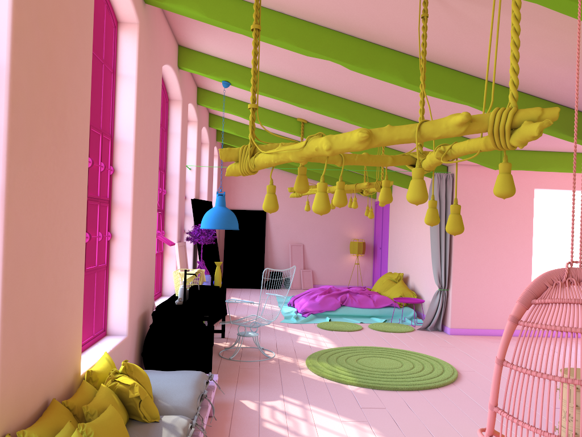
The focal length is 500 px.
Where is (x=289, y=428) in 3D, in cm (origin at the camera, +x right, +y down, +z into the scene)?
(-1, 178, 441)

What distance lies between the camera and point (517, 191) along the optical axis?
28.7 ft

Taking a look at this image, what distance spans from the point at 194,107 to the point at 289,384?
16.4 ft

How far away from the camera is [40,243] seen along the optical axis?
8.86ft

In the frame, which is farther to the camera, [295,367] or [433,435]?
[295,367]

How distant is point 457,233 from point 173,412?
227 centimetres

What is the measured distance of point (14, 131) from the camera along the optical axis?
7.81 ft

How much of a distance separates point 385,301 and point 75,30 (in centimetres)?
833

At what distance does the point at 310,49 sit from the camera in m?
4.78

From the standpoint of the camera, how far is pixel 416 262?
418 inches

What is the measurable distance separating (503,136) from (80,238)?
261 cm

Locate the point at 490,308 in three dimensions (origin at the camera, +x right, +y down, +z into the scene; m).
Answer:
(3.45, 1.44, 8.70)

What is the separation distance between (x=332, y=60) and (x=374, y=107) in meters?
2.13

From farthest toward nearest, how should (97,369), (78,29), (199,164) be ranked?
(199,164) > (97,369) > (78,29)

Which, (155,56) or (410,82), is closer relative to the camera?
(410,82)

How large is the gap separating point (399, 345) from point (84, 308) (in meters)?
5.12

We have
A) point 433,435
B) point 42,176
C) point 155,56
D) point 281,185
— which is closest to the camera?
point 42,176

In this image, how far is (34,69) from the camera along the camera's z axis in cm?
257

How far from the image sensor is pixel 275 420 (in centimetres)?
458

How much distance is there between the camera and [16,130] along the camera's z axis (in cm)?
240

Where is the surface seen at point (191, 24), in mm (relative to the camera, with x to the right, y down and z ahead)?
(-1140, -2298, 5794)

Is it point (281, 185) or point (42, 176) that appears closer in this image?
point (42, 176)

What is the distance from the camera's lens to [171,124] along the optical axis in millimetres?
7232
